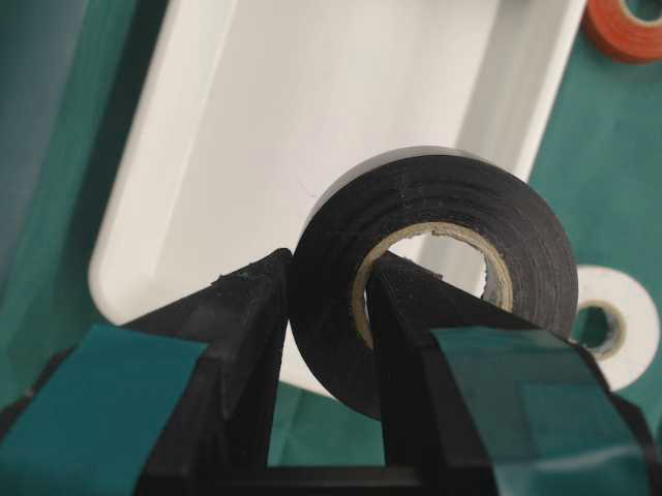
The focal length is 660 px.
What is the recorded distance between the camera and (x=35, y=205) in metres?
0.417

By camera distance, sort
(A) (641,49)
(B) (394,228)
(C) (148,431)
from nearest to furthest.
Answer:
(C) (148,431), (B) (394,228), (A) (641,49)

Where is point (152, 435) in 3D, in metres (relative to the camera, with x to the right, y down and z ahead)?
(-0.020, 0.022, 0.076)

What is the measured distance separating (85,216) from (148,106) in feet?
0.308

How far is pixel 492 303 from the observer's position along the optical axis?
15.0cm

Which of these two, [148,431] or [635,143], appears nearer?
[148,431]

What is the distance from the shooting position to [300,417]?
1.378 ft

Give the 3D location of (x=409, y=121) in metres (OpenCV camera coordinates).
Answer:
(0.054, -0.076, 0.410)

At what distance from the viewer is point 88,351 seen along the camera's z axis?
0.094 m

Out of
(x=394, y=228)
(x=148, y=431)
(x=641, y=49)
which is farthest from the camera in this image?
(x=641, y=49)

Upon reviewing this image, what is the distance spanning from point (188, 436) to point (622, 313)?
371 millimetres

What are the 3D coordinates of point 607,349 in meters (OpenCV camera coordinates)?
(0.174, 0.065, 0.399)

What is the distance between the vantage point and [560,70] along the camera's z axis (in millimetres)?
371

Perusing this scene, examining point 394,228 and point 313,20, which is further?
point 313,20

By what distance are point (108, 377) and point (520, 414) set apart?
0.178ft

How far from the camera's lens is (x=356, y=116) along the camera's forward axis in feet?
1.346

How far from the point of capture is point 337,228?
0.145 metres

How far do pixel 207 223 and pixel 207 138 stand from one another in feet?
0.175

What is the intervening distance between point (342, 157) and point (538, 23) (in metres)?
0.141

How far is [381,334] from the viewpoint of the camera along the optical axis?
0.463ft

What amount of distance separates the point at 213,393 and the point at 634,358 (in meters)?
0.367

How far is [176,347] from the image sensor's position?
0.322ft
